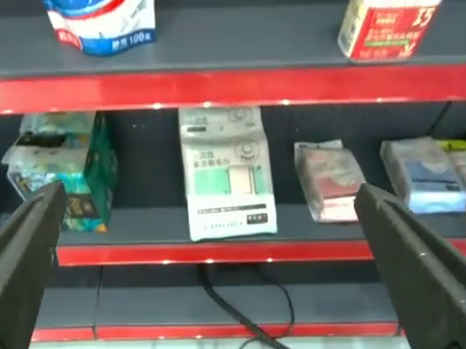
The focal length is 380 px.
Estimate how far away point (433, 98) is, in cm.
43.9
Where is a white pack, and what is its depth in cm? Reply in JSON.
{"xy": [229, 193], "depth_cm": 72.9}
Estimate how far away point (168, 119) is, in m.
0.842
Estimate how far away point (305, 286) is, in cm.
109.2
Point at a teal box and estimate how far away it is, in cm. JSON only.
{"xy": [62, 150], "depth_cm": 61.7}
